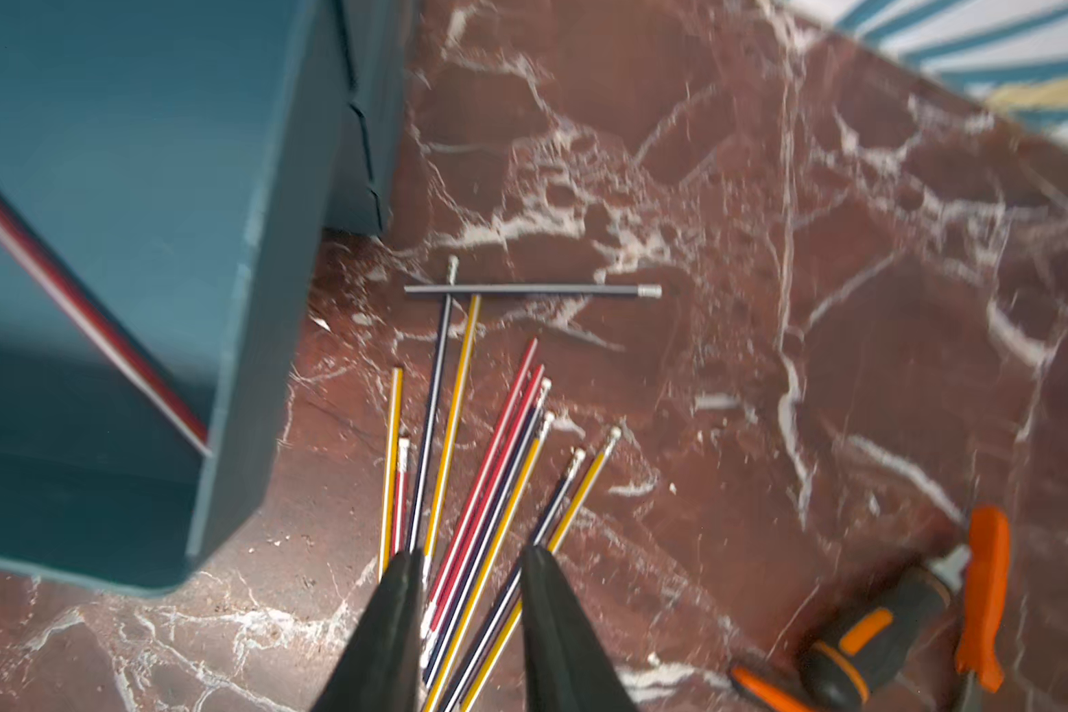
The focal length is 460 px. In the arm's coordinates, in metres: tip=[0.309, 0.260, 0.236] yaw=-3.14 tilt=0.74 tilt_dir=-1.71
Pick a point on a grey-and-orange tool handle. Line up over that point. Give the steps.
Grey-and-orange tool handle: at (853, 659)
Going straight down, the gripper lands at: (428, 485)
Offset right in the image ≈ 0.264 m
Offset up in the image ≈ -0.092 m
Image right, in the arm's axes = (cos(yaw), sin(yaw)) = (cos(-3.14), sin(-3.14)) = (-1.000, -0.002)
Image up, in the arm's axes = (-sin(yaw), cos(yaw)) = (0.002, -1.000)
Move = offset right × image right + offset up × image up = 0.264 × (-1.000, -0.002) + (-0.092) × (0.002, -1.000) = (-0.264, 0.091) m
Goal = tip + move = (0.309, 0.260) + (-0.264, 0.091) = (0.045, 0.351) m
Length of the move = √((-0.264)² + 0.091²) = 0.279 m
Lined up before the move (within 0.02 m)? 0.279 ≥ 0.02, so no
